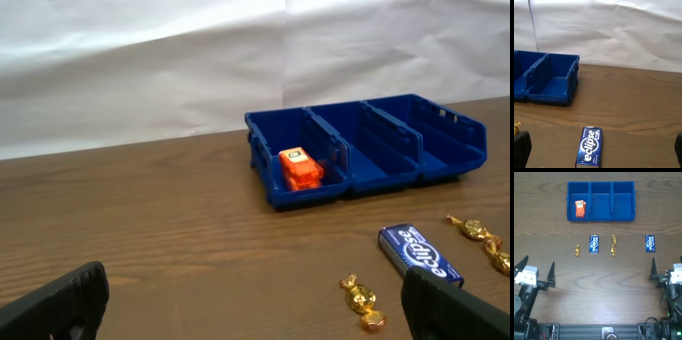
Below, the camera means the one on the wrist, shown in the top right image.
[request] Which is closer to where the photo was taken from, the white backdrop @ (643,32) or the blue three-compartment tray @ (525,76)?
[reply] The blue three-compartment tray.
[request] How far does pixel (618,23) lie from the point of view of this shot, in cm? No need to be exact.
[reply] 53 centimeters.
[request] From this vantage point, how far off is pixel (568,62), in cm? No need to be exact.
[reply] 48 centimeters.
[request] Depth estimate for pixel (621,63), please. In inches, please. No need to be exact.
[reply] 24 inches.
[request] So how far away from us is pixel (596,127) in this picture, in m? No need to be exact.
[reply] 0.30 meters.
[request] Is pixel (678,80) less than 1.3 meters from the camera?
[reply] Yes.
